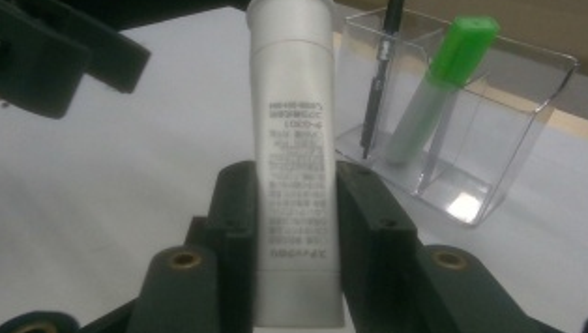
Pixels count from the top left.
measured depth of the spot at <506, 77>: 27.3cm
line length the spot at <242, 253> to the spot at <388, 289>: 2.7cm
depth reading for the spot at <242, 253>: 6.7cm
the spot at <388, 289> camera distance: 7.4cm
the spot at <285, 135> / the spot at <218, 101> distance: 30.6cm
